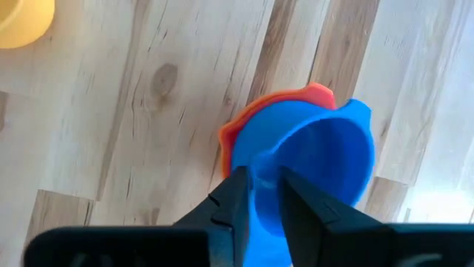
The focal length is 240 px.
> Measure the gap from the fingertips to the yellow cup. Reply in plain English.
It's 0.167 m.
